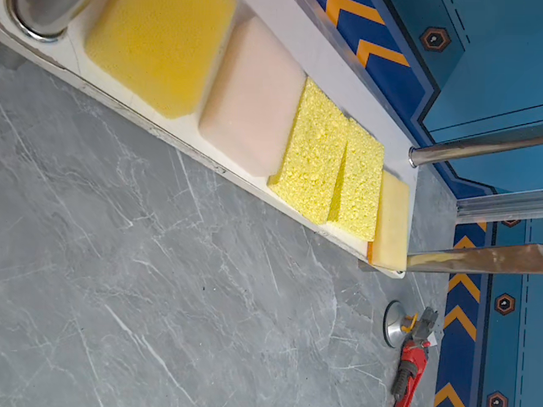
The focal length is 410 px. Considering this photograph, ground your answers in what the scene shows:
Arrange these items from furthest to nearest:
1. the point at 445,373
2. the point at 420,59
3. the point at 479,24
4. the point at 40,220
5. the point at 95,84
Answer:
the point at 445,373
the point at 420,59
the point at 479,24
the point at 40,220
the point at 95,84

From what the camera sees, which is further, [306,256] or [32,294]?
[306,256]

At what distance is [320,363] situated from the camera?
527 millimetres

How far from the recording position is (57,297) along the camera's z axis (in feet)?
1.12

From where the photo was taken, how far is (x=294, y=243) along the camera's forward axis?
0.52m

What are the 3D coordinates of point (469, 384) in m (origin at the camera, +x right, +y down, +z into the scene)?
(0.418, 0.357, 0.773)

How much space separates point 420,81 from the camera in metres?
0.69

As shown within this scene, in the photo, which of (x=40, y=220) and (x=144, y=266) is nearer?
(x=40, y=220)

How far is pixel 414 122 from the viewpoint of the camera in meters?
0.78

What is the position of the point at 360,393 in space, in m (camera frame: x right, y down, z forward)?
(0.135, 0.268, 0.581)

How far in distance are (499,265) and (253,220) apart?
0.30 m

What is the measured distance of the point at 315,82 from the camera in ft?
1.46

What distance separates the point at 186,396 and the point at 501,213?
30.95 inches

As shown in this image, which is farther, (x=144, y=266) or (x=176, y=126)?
(x=144, y=266)

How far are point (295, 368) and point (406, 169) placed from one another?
0.31 meters

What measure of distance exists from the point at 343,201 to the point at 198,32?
8.34 inches

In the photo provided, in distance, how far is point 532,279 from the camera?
779 mm

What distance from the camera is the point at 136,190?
392 millimetres

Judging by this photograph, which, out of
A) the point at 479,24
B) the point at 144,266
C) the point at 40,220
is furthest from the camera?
the point at 479,24

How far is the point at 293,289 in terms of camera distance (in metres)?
0.51

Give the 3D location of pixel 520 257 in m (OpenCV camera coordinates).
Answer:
(0.298, 0.059, 0.443)

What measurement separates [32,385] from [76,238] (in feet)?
0.34

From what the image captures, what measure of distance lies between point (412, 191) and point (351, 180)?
18.4 cm
